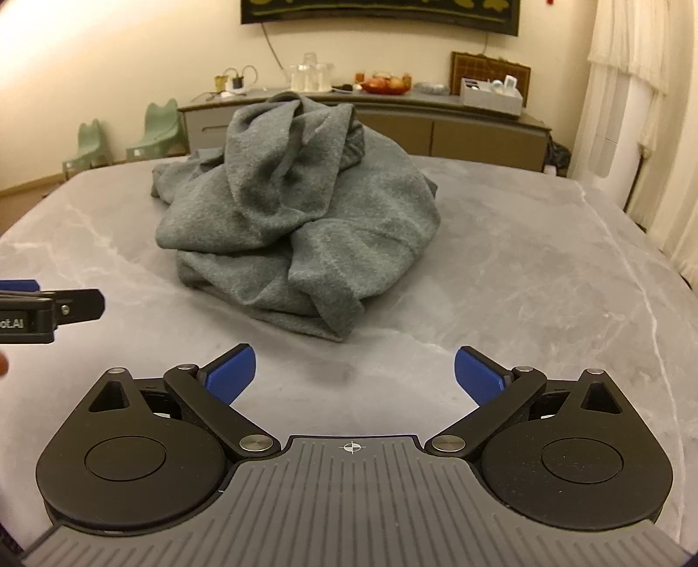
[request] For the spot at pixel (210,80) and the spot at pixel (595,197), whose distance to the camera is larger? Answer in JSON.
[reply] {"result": "spot at pixel (210,80)"}
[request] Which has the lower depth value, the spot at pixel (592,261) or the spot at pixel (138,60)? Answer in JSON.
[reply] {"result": "spot at pixel (592,261)"}
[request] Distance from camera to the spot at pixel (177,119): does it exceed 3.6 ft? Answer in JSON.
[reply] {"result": true}
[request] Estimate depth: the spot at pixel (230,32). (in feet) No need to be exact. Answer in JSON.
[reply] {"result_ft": 4}
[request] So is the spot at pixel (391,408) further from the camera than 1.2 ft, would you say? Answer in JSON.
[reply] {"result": false}
